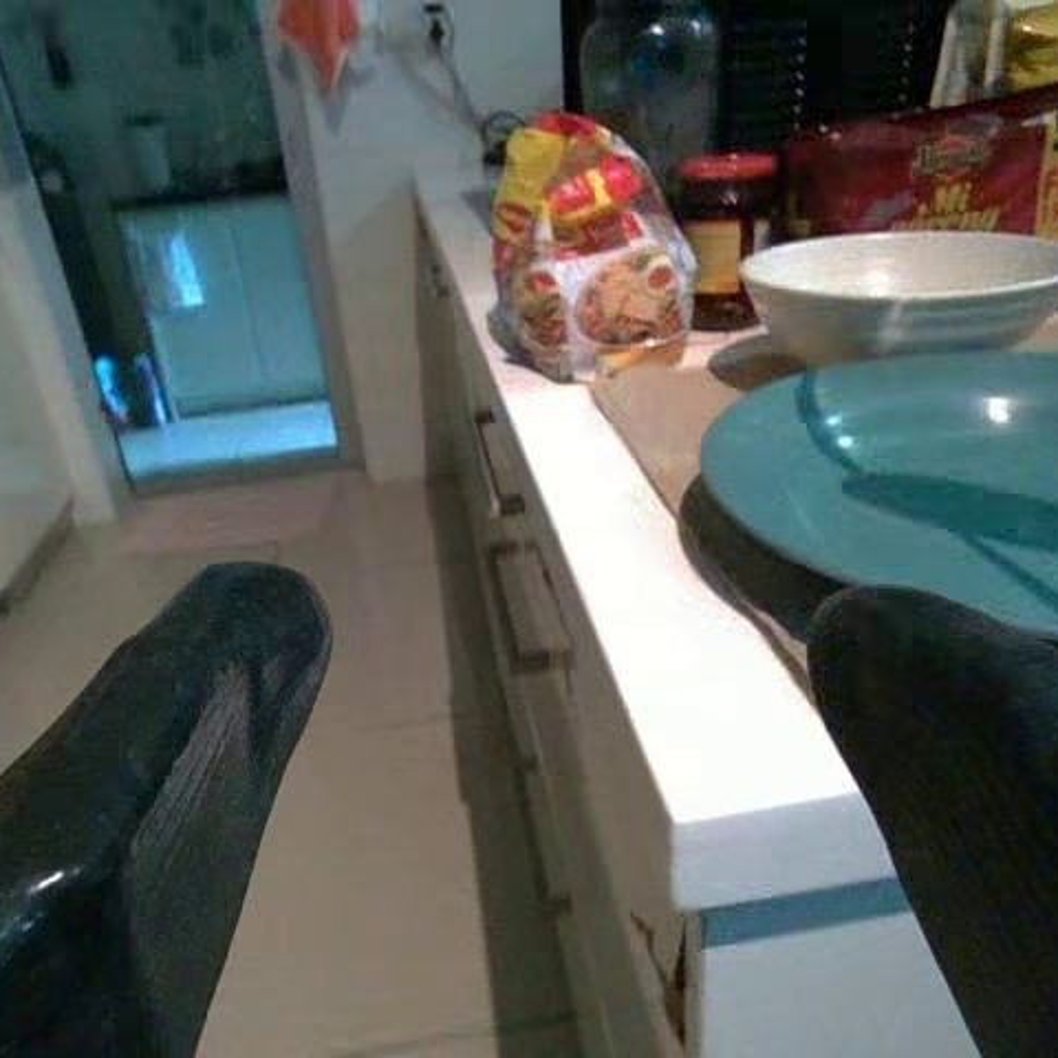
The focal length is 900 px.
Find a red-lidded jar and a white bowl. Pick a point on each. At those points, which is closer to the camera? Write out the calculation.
Red-lidded jar: pixel (726, 188), depth: about 54.6 cm
White bowl: pixel (937, 307), depth: about 37.7 cm
Compare the depths: 37.7 < 54.6
Answer: white bowl
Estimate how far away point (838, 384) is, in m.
0.378
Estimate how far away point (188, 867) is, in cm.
6.8
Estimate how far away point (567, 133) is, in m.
0.519
